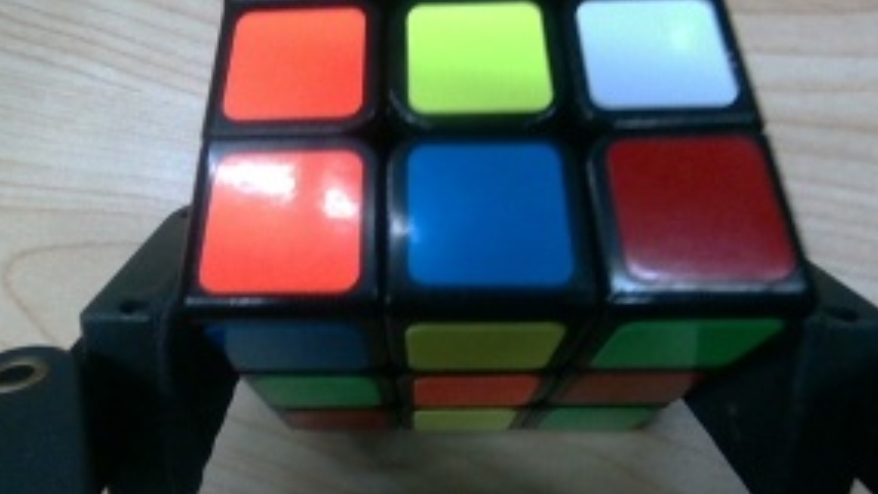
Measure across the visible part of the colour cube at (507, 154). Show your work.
Physical size ≈ 5.3 cm
Edges: (204, 154), (769, 154)
Size in pixels = 769 − 204 = 565 px
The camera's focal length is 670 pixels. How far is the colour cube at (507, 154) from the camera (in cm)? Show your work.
Depth = focal length × physical size ÷ size in pixels = 670 × 5.3 ÷ 565 = 6.3 cm
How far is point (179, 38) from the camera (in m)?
0.150
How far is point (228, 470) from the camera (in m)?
0.106
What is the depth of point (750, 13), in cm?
14.3
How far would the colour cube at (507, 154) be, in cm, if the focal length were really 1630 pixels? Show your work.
Depth = focal length × physical size ÷ size in pixels = 1630 × 5.3 ÷ 565 = 15.3 cm
